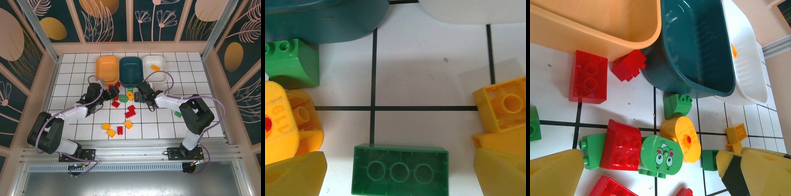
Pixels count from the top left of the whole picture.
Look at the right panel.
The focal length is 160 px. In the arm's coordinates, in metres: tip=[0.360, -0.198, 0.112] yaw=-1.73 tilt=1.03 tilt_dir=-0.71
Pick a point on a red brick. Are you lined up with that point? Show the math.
Red brick: pixel (621, 145)
Going straight down, the gripper lands at: (611, 158)
Offset right in the image: about 0.008 m
Offset up in the image: about 0.011 m
Image right, in the arm's axes = (cos(yaw), sin(yaw)) = (cos(-1.73), sin(-1.73)) = (-0.159, -0.987)
Image up, in the arm's axes = (-sin(yaw), cos(yaw)) = (0.987, -0.159)
Move = offset right * image right + offset up * image up = 0.008 * (-0.159, -0.987) + 0.011 * (0.987, -0.159) = (0.010, -0.010) m
New position = tip + move = (0.360, -0.198) + (0.010, -0.010) = (0.370, -0.208) m
Distance to move = sqrt(0.010^2 + (-0.010)^2) = 0.014 m
Lined up (within 0.02 m)? 0.014 < 0.02, so yes
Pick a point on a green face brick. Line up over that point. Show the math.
Green face brick: pixel (660, 153)
Going straight down, the gripper lands at: (611, 158)
Offset right in the image: about 0.059 m
Offset up in the image: about 0.005 m
Image right, in the arm's axes = (cos(yaw), sin(yaw)) = (cos(-1.73), sin(-1.73)) = (-0.159, -0.987)
Image up, in the arm's axes = (-sin(yaw), cos(yaw)) = (0.987, -0.159)
Move = offset right * image right + offset up * image up = 0.059 * (-0.159, -0.987) + 0.005 * (0.987, -0.159) = (-0.004, -0.059) m
New position = tip + move = (0.360, -0.198) + (-0.004, -0.059) = (0.356, -0.257) m
Distance to move = sqrt((-0.004)^2 + (-0.059)^2) = 0.059 m
Lined up before moving (within 0.02 m)? 0.059 >= 0.02, so no
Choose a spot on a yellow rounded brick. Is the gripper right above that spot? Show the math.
Yellow rounded brick: pixel (683, 136)
Going straight down, the gripper lands at: (611, 158)
Offset right in the image: about 0.097 m
Offset up in the image: about 0.027 m
Image right, in the arm's axes = (cos(yaw), sin(yaw)) = (cos(-1.73), sin(-1.73)) = (-0.159, -0.987)
Image up, in the arm's axes = (-sin(yaw), cos(yaw)) = (0.987, -0.159)
Move = offset right * image right + offset up * image up = 0.097 * (-0.159, -0.987) + 0.027 * (0.987, -0.159) = (0.011, -0.100) m
New position = tip + move = (0.360, -0.198) + (0.011, -0.100) = (0.371, -0.298) m
Distance to move = sqrt(0.011^2 + (-0.100)^2) = 0.101 m
Lined up (within 0.02 m)? 0.101 >= 0.02, so no
